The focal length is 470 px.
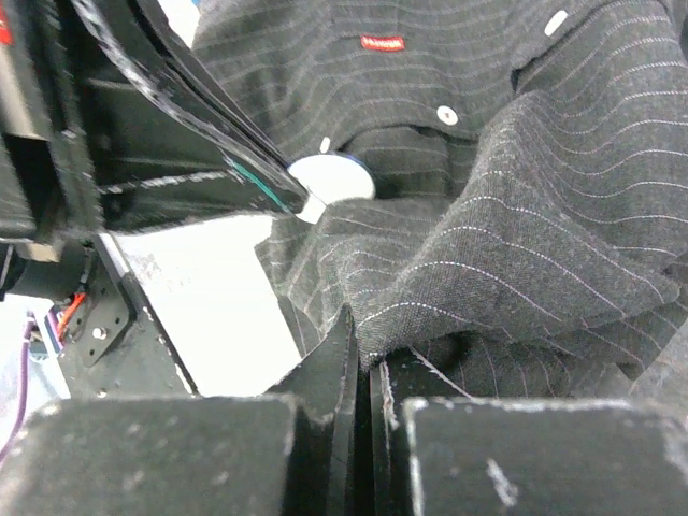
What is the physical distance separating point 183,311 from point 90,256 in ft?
0.443

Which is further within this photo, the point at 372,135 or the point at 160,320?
the point at 160,320

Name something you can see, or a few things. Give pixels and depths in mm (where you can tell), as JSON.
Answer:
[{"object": "brooch", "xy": [334, 178], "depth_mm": 200}, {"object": "garment", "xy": [562, 215]}]

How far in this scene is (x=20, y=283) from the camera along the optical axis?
1.347 ft

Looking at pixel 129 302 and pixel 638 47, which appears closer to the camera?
pixel 638 47

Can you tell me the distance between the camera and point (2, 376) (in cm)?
50.3

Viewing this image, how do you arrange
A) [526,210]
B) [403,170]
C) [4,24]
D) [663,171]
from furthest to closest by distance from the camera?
[403,170] > [663,171] > [526,210] > [4,24]

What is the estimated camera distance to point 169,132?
0.529ft

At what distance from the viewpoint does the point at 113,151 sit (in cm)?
16.3

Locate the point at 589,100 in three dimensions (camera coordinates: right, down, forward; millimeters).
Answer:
(108, -69, 197)

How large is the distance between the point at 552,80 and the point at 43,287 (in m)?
0.441

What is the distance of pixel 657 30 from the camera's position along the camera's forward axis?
0.602 ft

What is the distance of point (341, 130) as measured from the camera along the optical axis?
24.3 centimetres

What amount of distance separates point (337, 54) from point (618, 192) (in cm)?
17.0

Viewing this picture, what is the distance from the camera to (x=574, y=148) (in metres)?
0.188

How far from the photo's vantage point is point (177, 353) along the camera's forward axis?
0.391 m

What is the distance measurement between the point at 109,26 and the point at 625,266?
0.166m

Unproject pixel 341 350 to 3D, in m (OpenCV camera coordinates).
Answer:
(0.000, 0.020, 0.102)
